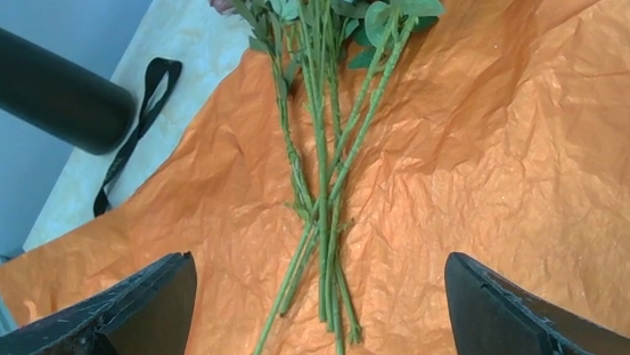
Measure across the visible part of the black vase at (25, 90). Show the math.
Real size ~ 8.4 cm
Endpoints: (13, 115), (45, 50)
Size in the image = sqrt((45 - 13)**2 + (115 - 50)**2) = 72 px
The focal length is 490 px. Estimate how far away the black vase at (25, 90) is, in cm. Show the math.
Depth = focal length * real size / size in the image = 490 * 8.4 / 72 = 57.2 cm
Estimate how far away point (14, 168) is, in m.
0.740
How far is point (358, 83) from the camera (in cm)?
42.1
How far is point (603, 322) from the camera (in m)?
0.256
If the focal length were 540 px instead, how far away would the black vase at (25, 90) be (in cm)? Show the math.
Depth = focal length * real size / size in the image = 540 * 8.4 / 72 = 63.0 cm
